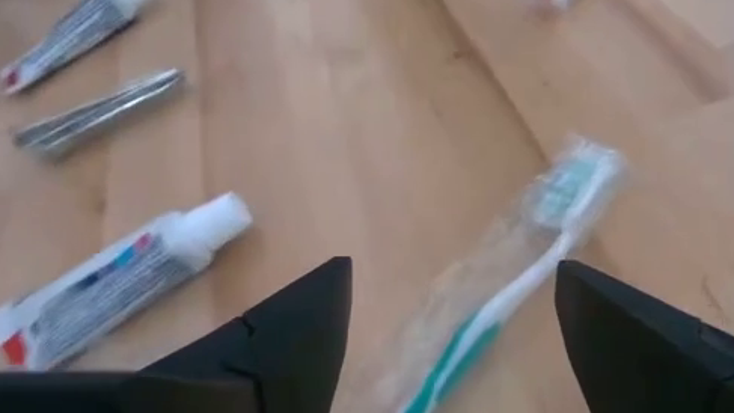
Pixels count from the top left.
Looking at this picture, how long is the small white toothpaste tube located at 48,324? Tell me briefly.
It's about 10.0 centimetres long.
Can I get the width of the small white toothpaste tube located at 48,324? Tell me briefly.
It's about 2.6 centimetres across.
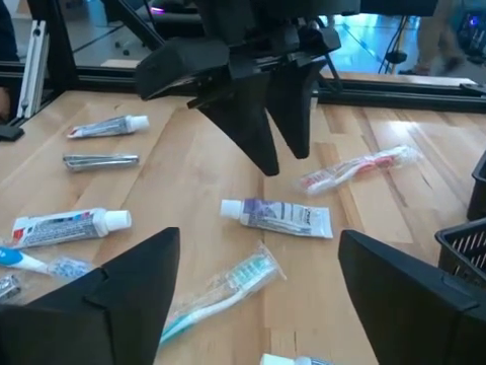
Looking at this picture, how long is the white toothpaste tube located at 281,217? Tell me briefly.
It's about 9.9 centimetres long.
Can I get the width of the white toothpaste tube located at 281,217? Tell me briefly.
It's about 2.6 centimetres across.
